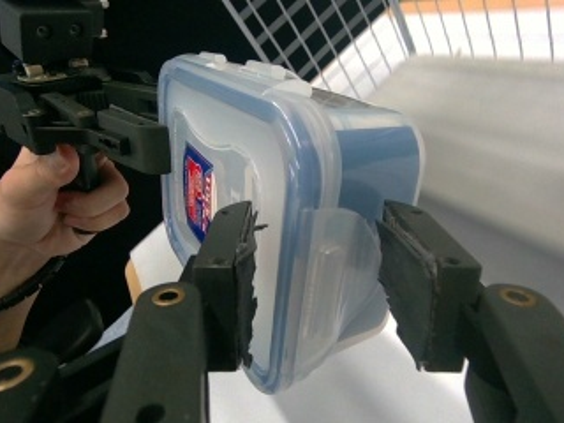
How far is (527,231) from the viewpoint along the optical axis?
233 millimetres

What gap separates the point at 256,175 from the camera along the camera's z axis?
0.107 meters

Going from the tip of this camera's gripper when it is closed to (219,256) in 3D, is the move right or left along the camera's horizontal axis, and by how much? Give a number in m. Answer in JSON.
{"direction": "left", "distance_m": 0.022}

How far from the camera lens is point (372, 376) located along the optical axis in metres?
0.247

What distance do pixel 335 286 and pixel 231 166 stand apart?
0.173 ft

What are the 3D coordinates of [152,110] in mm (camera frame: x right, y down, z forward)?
(-77, -60, 227)

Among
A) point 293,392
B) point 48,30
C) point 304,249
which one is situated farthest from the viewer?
point 293,392

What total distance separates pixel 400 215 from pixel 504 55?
35.1cm

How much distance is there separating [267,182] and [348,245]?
0.089 feet

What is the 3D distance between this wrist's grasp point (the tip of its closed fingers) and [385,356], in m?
0.174

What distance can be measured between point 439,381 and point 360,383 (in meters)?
0.050

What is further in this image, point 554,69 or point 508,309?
point 554,69

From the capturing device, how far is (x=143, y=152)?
0.582ft

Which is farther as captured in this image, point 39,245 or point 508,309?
point 39,245

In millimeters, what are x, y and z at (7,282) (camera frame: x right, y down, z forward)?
(-211, 55, 294)

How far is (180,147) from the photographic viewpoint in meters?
0.181

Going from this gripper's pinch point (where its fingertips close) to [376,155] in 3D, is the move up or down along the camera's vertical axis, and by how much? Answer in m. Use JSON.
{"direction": "up", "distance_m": 0.021}

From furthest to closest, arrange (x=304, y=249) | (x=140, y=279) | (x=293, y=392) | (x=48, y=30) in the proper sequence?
(x=140, y=279) > (x=293, y=392) > (x=48, y=30) > (x=304, y=249)

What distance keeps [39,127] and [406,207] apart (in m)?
0.181

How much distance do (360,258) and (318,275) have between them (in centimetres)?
1.8

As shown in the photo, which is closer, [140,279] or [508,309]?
[508,309]

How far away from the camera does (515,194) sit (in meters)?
0.252

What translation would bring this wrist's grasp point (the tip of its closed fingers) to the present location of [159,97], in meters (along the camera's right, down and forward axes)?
(-0.070, -0.063, 0.077)

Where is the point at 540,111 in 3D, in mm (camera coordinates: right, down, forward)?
(193, -74, 282)

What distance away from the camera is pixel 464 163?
11.48 inches

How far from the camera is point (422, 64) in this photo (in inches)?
16.00

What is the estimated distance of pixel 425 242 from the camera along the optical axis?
7.8 centimetres
